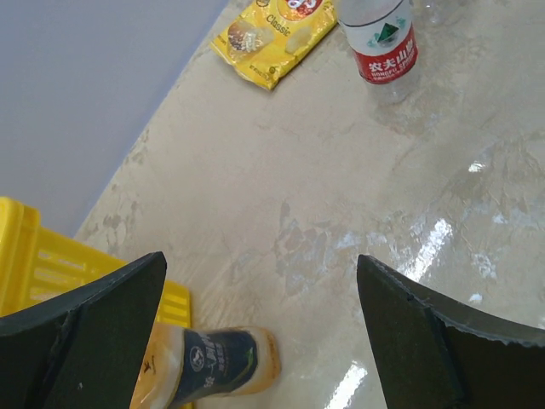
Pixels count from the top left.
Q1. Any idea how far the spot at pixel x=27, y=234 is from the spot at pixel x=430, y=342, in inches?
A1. 11 in.

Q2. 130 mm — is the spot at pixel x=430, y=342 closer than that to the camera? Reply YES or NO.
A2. YES.

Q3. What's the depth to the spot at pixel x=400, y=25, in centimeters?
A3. 30 cm.

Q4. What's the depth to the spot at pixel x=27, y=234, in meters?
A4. 0.25 m.

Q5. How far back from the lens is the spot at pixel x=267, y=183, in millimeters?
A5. 445 mm.

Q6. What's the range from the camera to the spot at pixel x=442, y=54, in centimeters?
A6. 39 cm.

